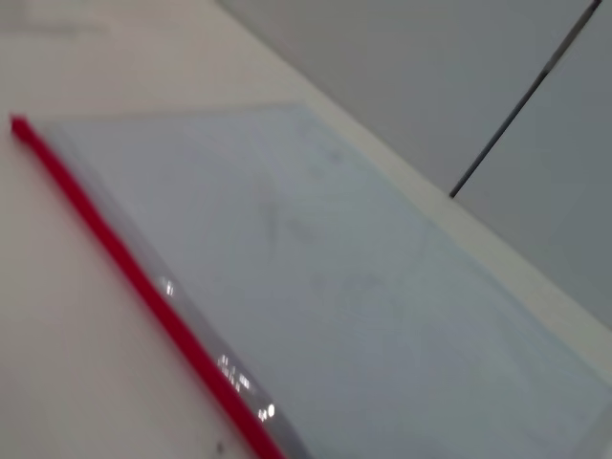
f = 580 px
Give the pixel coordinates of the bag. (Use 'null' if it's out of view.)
(335, 258)
